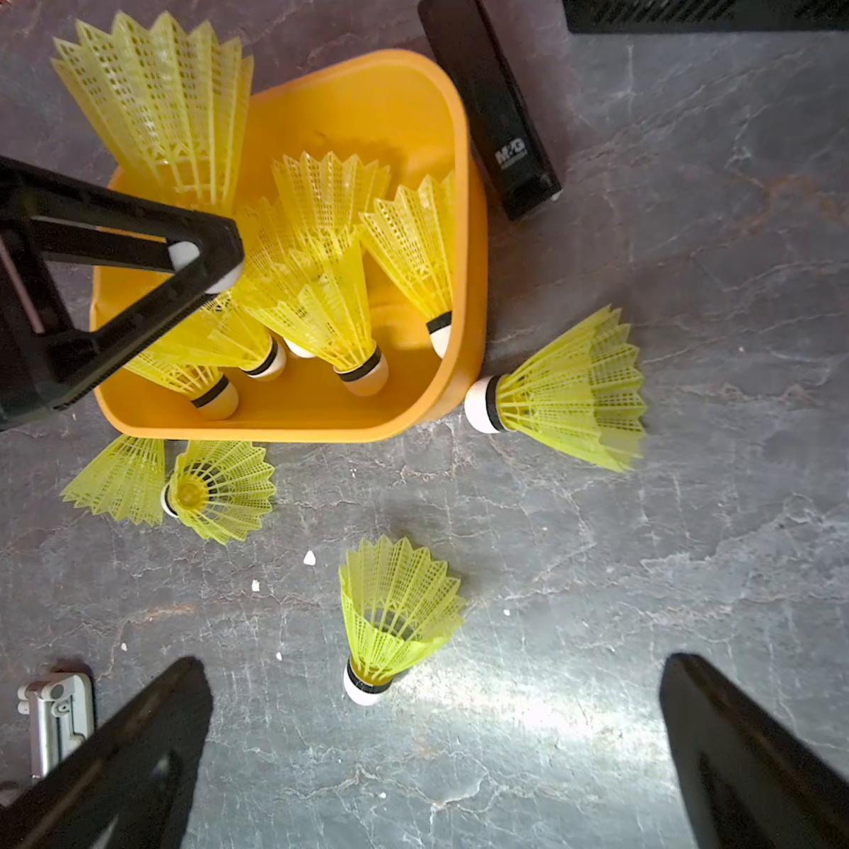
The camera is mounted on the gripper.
1. Say the corner shuttlecock is blown leftward. Does it drift toward the edge or the middle of the image?
the middle
2. If objects in the photo were listed from top to bottom, which of the corner shuttlecock or the black stapler would come later?
the corner shuttlecock
3. If only the right half of the picture were kept, would the corner shuttlecock be cropped out?
no
